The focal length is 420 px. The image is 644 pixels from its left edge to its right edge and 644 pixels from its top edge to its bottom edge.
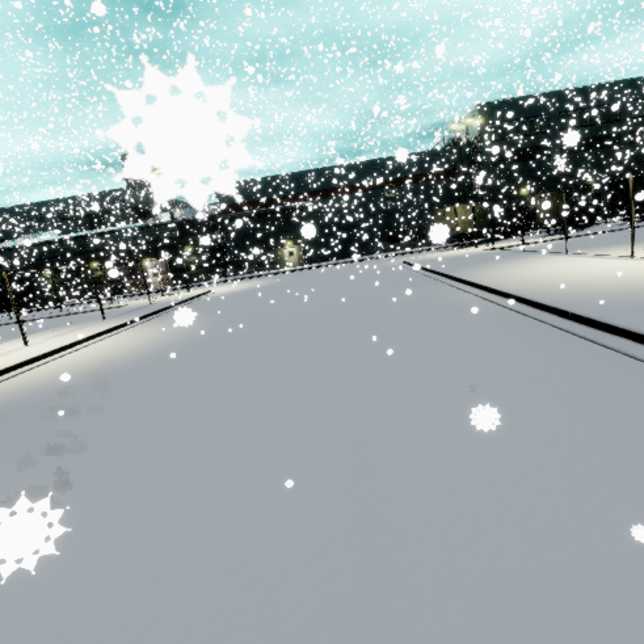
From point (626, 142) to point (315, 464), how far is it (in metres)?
59.6

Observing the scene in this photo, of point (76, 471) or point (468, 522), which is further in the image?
point (76, 471)

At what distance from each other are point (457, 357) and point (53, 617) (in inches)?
263

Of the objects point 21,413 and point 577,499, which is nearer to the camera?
point 577,499

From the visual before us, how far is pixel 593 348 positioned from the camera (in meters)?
7.10

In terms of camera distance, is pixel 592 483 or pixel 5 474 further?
pixel 5 474

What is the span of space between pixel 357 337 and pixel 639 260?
12118 millimetres

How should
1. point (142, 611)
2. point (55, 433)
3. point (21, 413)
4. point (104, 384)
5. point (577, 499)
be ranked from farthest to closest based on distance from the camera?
1. point (104, 384)
2. point (21, 413)
3. point (55, 433)
4. point (577, 499)
5. point (142, 611)

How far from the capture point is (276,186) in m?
50.4

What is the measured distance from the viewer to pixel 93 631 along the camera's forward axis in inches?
121

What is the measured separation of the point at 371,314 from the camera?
1368 cm

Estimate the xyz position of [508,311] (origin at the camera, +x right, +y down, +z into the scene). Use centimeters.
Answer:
(494, -29, 1091)

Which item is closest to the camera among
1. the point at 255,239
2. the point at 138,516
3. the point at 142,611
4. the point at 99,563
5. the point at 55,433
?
the point at 142,611

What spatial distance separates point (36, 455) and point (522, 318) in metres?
10.1

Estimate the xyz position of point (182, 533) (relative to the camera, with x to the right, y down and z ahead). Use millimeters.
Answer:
(-1311, 2004, 4027)

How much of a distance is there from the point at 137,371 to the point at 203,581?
28.2ft

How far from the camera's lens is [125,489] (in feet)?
16.5

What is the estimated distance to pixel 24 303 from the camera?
2126 inches

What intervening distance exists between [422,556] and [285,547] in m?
1.15

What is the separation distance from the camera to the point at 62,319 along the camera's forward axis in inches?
1185

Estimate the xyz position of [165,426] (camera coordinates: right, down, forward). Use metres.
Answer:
(-2.49, 1.68, 6.83)

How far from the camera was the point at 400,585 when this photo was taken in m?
2.97

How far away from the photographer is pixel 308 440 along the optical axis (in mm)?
5468
